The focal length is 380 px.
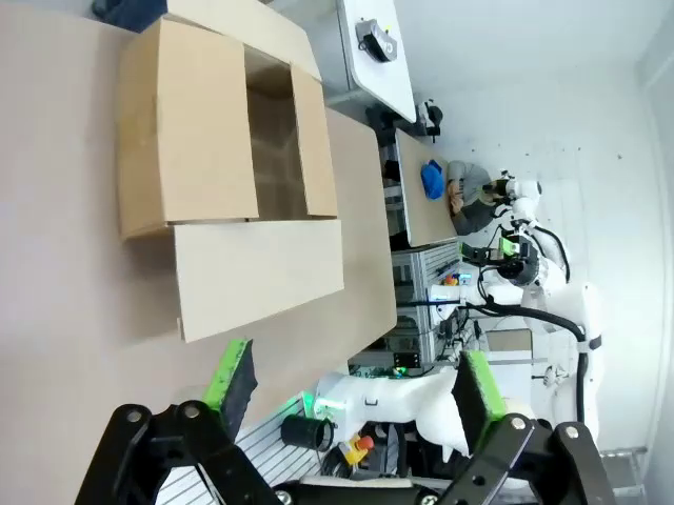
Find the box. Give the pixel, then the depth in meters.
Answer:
[228,159], 0.429 meters

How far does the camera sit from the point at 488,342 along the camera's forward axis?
2496 millimetres

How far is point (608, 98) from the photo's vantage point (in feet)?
8.19

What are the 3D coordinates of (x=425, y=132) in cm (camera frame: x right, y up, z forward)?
(71.9, 102.6, 293.4)

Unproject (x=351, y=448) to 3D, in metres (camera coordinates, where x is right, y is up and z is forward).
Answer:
(0.039, -0.533, 0.981)

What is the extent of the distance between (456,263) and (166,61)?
92.18 inches

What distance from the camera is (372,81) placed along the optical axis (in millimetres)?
1178

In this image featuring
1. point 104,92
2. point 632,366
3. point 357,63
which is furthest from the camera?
point 632,366

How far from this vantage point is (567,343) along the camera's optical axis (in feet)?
9.63

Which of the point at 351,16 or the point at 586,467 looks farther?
the point at 351,16

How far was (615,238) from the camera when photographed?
268.1 centimetres

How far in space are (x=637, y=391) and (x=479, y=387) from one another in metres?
3.96

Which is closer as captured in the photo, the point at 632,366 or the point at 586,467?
the point at 586,467

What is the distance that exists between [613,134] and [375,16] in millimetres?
2522

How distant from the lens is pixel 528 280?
0.69 m

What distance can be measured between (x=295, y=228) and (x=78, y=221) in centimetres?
29.6

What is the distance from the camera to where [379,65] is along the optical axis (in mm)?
1258

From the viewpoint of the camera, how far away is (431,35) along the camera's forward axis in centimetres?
238.1
